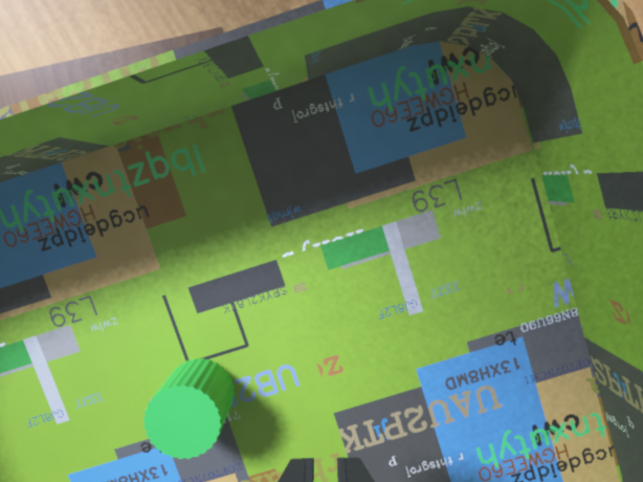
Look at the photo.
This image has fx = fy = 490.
Camera-to-bin at (337, 252) range? [inches] No need to be exact. Leave out the unit. 8
Out of point (80, 111) and the cap at (190, 409), which one is the farther away? cap at (190, 409)
Out of point (575, 27) and point (244, 286), which one is the farther away? point (244, 286)
Tell me the distance from the viewpoint to point (411, 105). [inches] No need to be exact. Leave out the unit. 7
